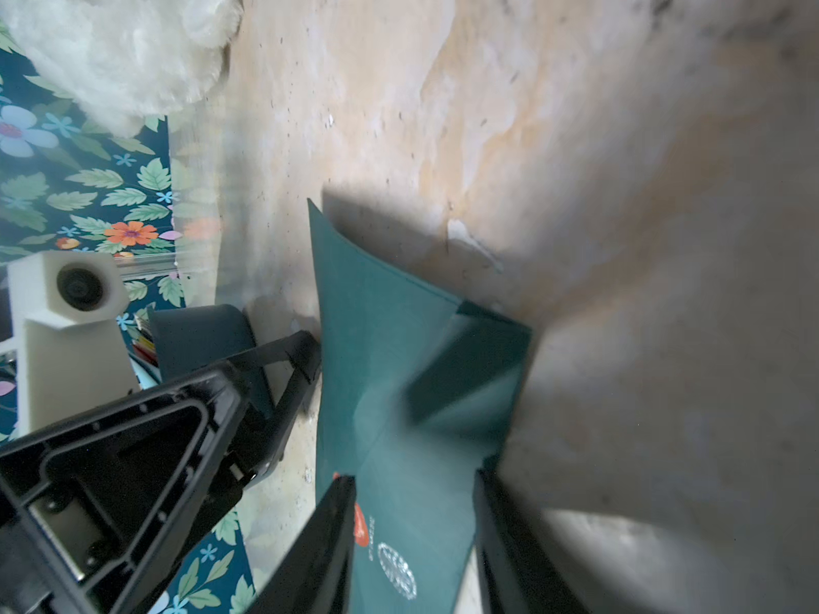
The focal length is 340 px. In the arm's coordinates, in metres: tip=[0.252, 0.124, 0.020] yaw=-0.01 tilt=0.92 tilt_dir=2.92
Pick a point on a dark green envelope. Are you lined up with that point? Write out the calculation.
Dark green envelope: at (425, 356)
Going straight down, the gripper lands at: (439, 473)
Error right in the picture: about -0.006 m
Error up in the picture: about 0.033 m
Picture right, in the arm's axes = (cos(yaw), sin(yaw)) = (cos(-0.01), sin(-0.01)) = (1.000, -0.010)
Picture up, in the arm's axes = (-sin(yaw), cos(yaw)) = (0.010, 1.000)
Move = error right * picture right + error up * picture up = -0.006 * (1.000, -0.010) + 0.033 * (0.010, 1.000) = (-0.006, 0.033) m
Goal = tip + move = (0.252, 0.124) + (-0.006, 0.033) = (0.246, 0.157) m
Length of the move = sqrt((-0.006)^2 + 0.033^2) = 0.034 m
Lined up (within 0.02 m)? 0.034 >= 0.02, so no
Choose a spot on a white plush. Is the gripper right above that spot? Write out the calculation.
White plush: at (131, 54)
Going straight down, the gripper lands at: (439, 473)
Error right in the picture: about -0.192 m
Error up in the picture: about 0.138 m
Picture right, in the arm's axes = (cos(yaw), sin(yaw)) = (cos(-0.01), sin(-0.01)) = (1.000, -0.010)
Picture up, in the arm's axes = (-sin(yaw), cos(yaw)) = (0.010, 1.000)
Move = error right * picture right + error up * picture up = -0.192 * (1.000, -0.010) + 0.138 * (0.010, 1.000) = (-0.191, 0.140) m
Goal = tip + move = (0.252, 0.124) + (-0.191, 0.140) = (0.061, 0.264) m
Length of the move = sqrt((-0.191)^2 + 0.140^2) = 0.237 m
Lined up (within 0.02 m)? 0.237 >= 0.02, so no
